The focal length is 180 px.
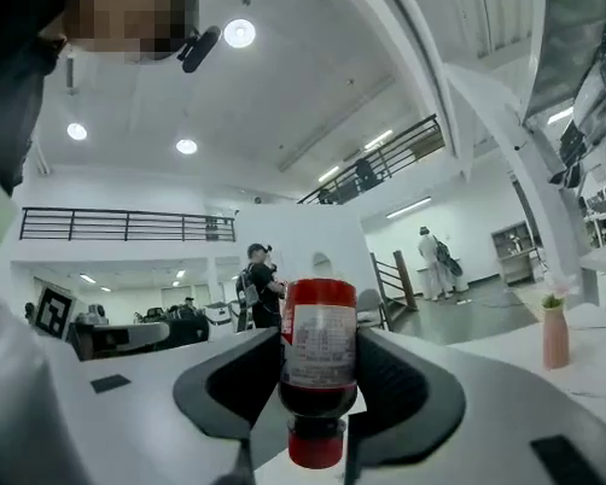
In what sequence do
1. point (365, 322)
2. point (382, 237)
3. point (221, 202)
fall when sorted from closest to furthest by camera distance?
point (365, 322)
point (382, 237)
point (221, 202)

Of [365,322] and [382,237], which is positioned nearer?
[365,322]

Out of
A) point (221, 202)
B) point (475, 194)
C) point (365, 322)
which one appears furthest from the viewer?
point (221, 202)

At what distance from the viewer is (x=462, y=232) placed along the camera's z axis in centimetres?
319.9

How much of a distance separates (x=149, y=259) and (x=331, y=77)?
645.7 cm

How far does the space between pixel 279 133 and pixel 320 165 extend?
229.3 centimetres

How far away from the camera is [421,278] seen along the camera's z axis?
369.9 cm

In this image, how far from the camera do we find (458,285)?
3086mm

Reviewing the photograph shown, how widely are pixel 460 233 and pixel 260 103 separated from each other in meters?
5.84

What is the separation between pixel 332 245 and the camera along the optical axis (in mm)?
2737

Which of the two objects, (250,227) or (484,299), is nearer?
(484,299)

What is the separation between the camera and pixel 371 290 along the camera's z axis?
2255mm

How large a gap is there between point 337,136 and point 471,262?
5.42 m

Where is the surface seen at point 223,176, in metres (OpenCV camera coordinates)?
(-2.758, -2.268, 5.906)

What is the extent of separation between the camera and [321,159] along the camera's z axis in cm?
656.6

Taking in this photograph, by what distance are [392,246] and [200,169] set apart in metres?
6.46

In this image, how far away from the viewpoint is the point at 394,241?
438.2 cm

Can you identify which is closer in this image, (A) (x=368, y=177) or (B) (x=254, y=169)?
(A) (x=368, y=177)

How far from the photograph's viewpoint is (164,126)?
380.3 centimetres

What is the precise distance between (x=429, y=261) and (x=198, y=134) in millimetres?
6781

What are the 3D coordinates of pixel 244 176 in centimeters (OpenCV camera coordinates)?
(-210.3, -233.5, 618.0)

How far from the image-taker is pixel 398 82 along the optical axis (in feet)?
11.98

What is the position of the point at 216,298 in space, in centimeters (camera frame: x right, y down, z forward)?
(-236.9, 152.1, 465.4)
